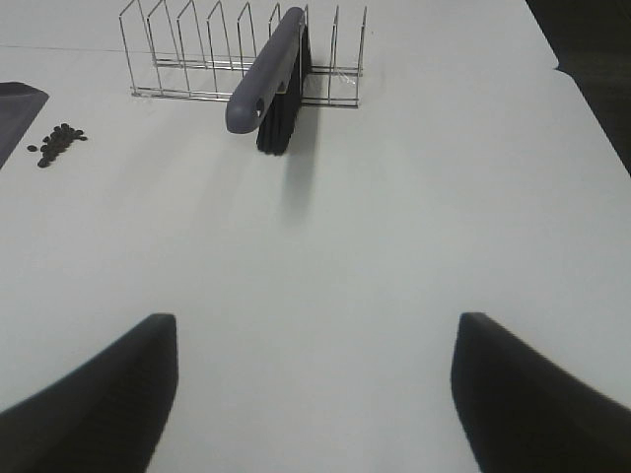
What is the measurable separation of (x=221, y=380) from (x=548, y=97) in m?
0.552

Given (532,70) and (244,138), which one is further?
(532,70)

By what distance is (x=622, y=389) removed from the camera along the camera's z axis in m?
0.379

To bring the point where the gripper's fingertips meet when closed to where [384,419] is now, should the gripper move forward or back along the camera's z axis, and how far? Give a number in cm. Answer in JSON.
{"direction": "forward", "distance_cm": 24.1}

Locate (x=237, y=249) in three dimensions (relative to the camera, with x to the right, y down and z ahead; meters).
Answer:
(-0.075, 0.029, 0.470)

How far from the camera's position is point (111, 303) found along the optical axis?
428 mm

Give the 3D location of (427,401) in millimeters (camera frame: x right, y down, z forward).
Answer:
(83, 136, 371)

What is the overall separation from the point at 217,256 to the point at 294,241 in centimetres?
7.4

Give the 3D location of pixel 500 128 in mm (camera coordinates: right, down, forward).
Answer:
(226, -111, 610)

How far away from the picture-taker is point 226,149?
577 millimetres

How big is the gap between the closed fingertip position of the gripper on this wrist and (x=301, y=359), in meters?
0.284

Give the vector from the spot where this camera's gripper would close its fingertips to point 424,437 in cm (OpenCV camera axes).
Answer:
(7.7, 12.4, 23.3)

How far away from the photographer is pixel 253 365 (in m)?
0.389

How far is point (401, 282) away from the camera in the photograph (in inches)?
17.57

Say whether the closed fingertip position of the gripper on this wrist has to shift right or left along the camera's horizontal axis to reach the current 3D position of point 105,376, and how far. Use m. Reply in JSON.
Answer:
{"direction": "left", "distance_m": 0.037}

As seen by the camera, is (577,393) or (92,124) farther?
(92,124)

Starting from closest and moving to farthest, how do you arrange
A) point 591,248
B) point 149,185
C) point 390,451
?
point 390,451 < point 591,248 < point 149,185

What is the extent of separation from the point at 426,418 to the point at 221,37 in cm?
62.6

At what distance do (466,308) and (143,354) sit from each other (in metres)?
0.373

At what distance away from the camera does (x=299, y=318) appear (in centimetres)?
41.8

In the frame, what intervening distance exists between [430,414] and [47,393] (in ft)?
1.087

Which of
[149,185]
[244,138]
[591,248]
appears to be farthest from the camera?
[244,138]

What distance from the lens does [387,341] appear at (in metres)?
0.405

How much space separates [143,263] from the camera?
458mm

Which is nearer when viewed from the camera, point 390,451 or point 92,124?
point 390,451

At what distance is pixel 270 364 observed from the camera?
1.280 ft

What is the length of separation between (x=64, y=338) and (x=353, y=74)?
0.492m
